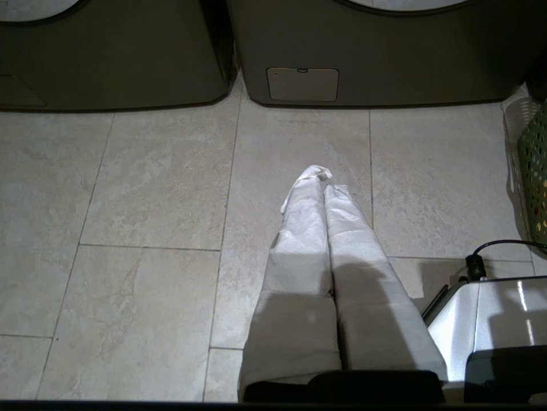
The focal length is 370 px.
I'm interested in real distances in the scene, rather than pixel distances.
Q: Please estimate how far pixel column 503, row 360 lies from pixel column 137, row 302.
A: 74.2 centimeters.
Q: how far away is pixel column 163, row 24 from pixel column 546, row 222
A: 91.0 centimeters.
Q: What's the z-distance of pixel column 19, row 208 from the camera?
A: 100.0 centimeters.
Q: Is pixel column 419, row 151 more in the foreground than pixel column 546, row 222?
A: No.
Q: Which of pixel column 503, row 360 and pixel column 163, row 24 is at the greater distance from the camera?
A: Pixel column 163, row 24.
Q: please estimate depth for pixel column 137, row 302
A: 87.0 centimeters.
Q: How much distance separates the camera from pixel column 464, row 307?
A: 54.5 centimeters.
